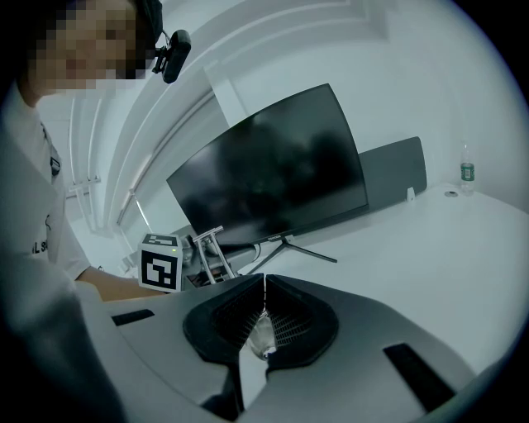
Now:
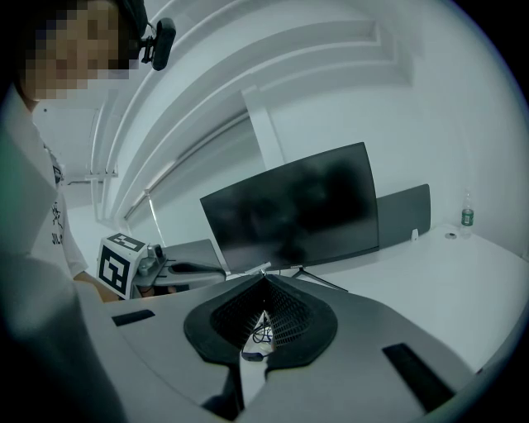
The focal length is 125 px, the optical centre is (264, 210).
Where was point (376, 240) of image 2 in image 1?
[364, 198]
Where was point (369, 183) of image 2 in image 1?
[344, 129]
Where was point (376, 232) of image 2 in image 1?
[363, 190]
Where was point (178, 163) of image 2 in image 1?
[155, 155]
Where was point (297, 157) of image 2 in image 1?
hidden
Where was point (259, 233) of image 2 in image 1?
[228, 205]
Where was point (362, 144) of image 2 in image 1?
[327, 86]
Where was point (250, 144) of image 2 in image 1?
[221, 120]
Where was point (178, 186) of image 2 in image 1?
[158, 179]
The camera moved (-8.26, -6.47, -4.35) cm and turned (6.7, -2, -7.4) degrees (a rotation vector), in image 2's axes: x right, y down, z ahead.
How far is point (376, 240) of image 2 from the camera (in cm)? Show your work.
Same point in image 1: (364, 198)
Lens distortion: too large to triangulate
Depth ≈ 33.3 cm
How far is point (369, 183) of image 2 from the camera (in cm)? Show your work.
Same point in image 1: (344, 129)
Lens distortion: too large to triangulate
Depth ≈ 30.5 cm
